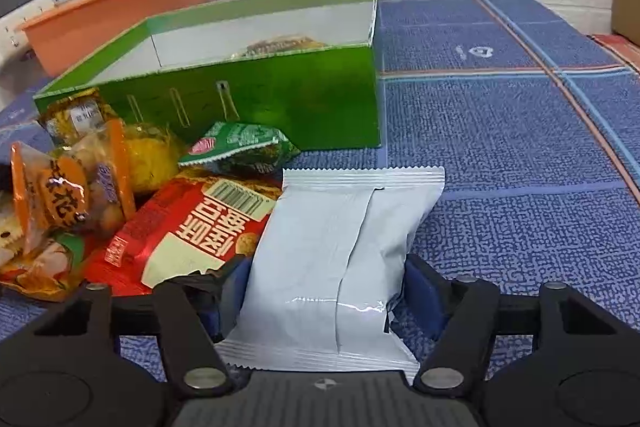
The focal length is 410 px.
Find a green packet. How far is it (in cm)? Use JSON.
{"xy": [241, 146], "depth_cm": 20.2}
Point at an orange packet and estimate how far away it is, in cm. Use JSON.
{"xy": [65, 192], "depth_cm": 17.3}
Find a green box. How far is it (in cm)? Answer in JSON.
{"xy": [238, 97], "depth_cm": 24.5}
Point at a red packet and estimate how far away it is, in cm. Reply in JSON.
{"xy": [187, 235], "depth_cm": 18.2}
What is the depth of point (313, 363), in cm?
11.6
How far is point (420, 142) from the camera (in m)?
0.255
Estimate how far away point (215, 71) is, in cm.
23.5
